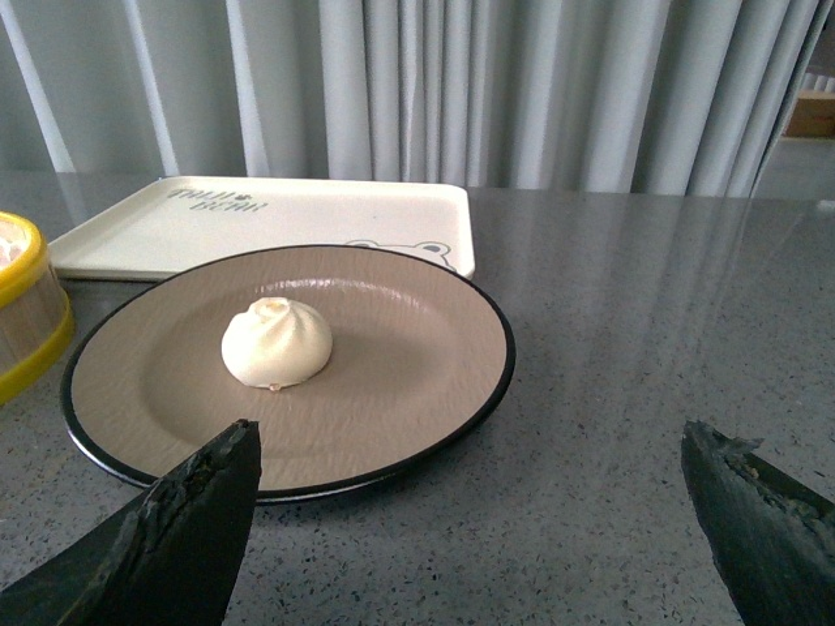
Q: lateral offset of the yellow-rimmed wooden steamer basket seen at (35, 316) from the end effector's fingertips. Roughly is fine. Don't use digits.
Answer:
Left: twenty-four centimetres
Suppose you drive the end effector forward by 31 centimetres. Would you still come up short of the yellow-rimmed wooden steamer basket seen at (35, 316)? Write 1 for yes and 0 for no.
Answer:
0
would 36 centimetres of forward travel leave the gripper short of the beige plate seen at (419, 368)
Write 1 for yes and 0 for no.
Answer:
0
